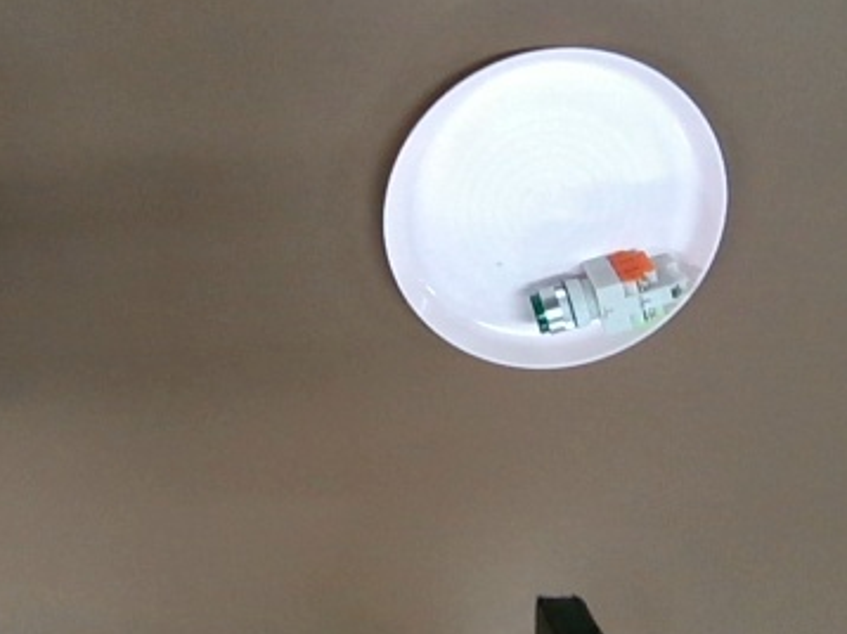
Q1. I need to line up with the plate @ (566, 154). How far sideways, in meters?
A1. Approximately 0.144m right.

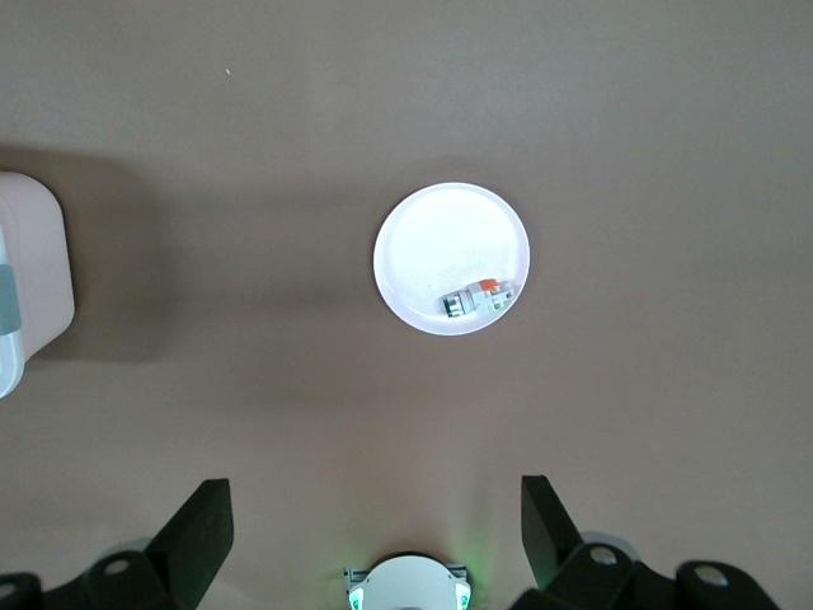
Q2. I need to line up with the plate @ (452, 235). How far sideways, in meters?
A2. Approximately 0.066m right.

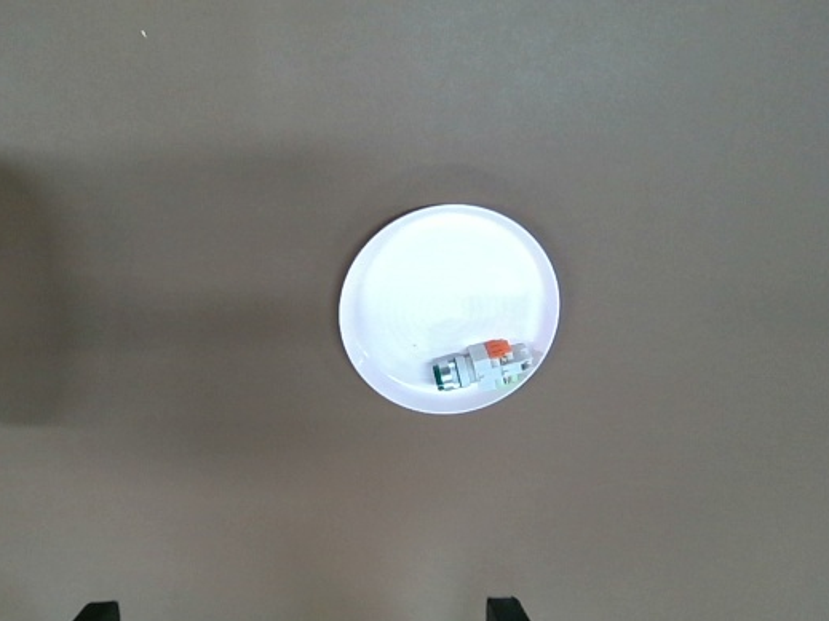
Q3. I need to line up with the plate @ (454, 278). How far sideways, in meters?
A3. Approximately 0.106m right.

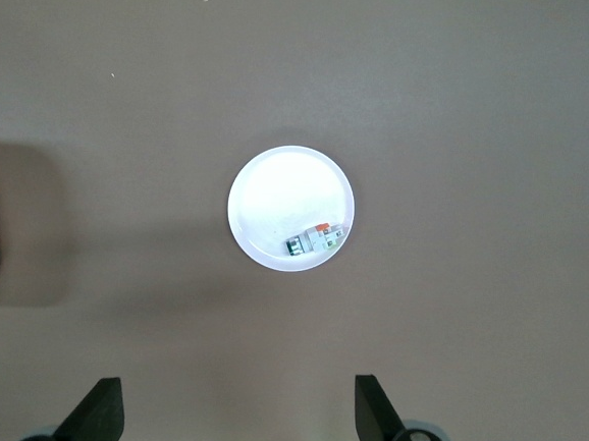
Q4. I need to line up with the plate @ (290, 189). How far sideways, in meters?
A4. Approximately 0.053m right.

